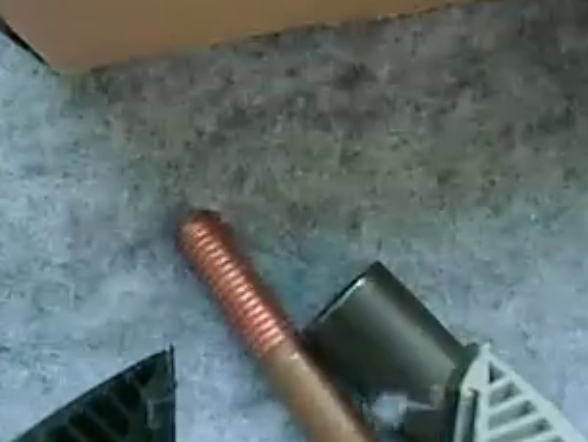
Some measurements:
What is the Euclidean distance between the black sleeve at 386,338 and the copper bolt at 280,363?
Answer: 2 cm
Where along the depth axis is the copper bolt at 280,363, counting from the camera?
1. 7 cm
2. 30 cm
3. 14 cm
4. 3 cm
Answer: 3. 14 cm
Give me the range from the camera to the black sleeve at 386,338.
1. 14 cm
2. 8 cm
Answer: 1. 14 cm
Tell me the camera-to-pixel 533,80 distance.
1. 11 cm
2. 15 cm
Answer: 2. 15 cm
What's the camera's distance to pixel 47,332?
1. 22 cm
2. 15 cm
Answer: 2. 15 cm
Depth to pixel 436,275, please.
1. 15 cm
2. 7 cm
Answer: 1. 15 cm
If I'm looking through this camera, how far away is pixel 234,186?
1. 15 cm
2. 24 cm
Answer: 1. 15 cm
